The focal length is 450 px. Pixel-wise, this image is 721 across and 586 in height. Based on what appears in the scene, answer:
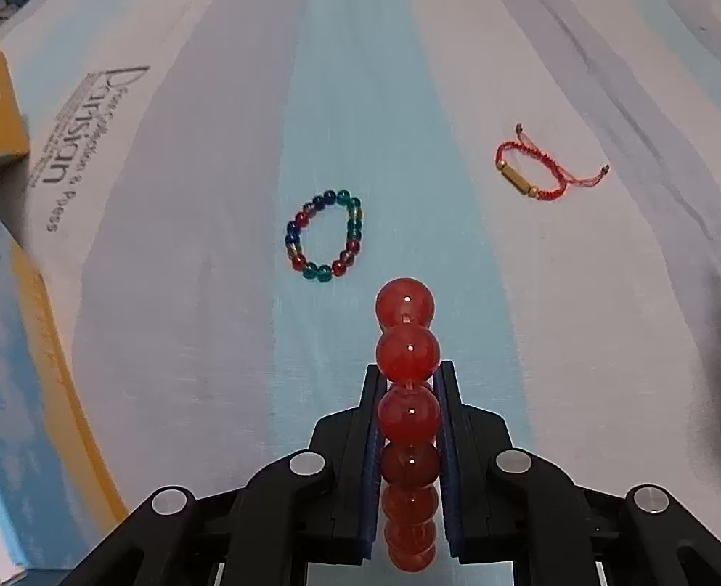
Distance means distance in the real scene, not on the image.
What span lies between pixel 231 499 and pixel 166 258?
25.2 centimetres

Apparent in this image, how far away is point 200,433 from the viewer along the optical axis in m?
0.235

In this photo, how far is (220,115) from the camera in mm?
377

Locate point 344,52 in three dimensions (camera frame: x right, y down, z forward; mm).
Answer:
(-23, -261, 437)

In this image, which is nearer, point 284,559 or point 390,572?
point 284,559

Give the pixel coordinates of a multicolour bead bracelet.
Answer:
[327, 234]

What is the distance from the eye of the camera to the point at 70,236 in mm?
300

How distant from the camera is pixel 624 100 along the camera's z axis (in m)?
0.415

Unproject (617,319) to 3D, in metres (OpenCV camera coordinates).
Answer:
(0.175, 0.020, 0.269)

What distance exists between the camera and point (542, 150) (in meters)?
0.356

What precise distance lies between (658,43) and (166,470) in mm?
828

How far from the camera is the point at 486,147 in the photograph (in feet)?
1.166

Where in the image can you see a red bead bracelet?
(405, 348)

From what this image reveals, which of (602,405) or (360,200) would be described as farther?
(360,200)

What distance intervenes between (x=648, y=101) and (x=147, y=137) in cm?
55.5

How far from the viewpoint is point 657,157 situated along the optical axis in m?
0.361

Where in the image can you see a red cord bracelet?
(531, 171)

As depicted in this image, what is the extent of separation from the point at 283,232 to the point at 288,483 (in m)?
0.247

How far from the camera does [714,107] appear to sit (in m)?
0.436

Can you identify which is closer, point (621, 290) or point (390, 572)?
point (390, 572)
